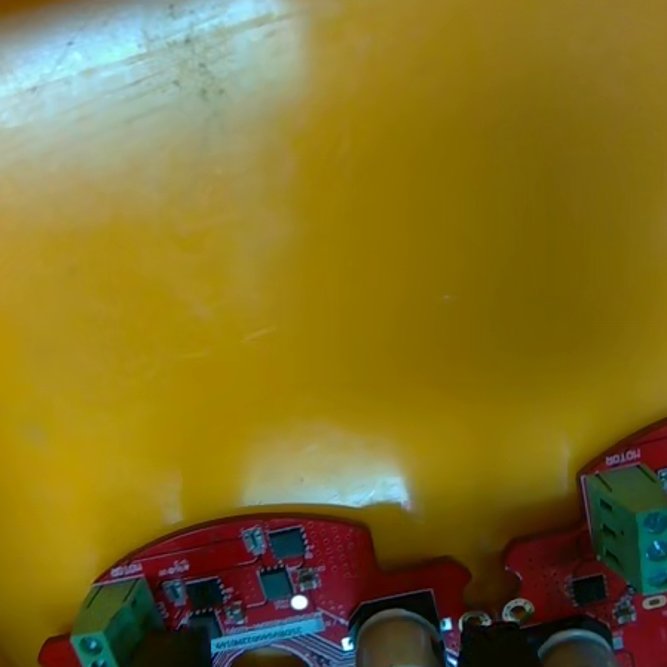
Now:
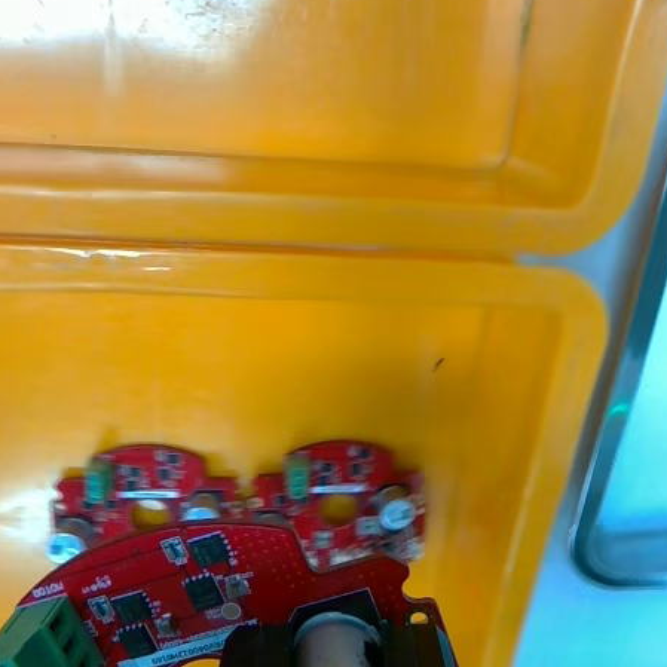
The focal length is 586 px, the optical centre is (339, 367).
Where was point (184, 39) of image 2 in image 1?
out of view
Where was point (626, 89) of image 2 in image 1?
out of view
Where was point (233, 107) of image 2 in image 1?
out of view
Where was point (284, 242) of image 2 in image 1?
out of view
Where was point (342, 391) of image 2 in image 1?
out of view
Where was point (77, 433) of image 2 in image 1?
[543, 413]
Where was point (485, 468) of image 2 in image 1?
out of view
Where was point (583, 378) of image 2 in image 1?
out of view
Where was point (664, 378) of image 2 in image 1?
out of view
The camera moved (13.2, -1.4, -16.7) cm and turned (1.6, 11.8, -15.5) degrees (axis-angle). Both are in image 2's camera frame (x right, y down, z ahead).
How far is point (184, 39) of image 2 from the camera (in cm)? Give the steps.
Same point in image 1: out of view, so can't triangulate
Depth ≈ 21.1 cm
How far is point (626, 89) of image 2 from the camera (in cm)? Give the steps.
Same point in image 1: out of view, so can't triangulate
Depth ≈ 17.0 cm
